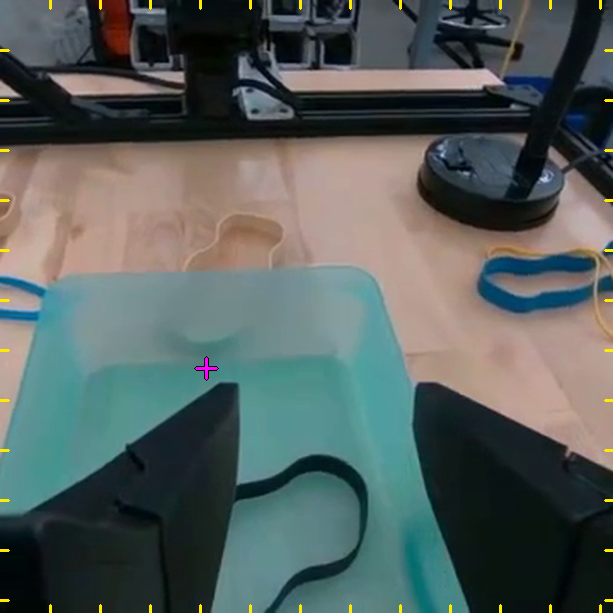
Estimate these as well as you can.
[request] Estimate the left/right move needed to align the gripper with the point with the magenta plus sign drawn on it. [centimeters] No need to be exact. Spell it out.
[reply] Left: five centimetres.
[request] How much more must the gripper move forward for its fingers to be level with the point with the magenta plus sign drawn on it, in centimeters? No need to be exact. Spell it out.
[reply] Twenty-two centimetres.
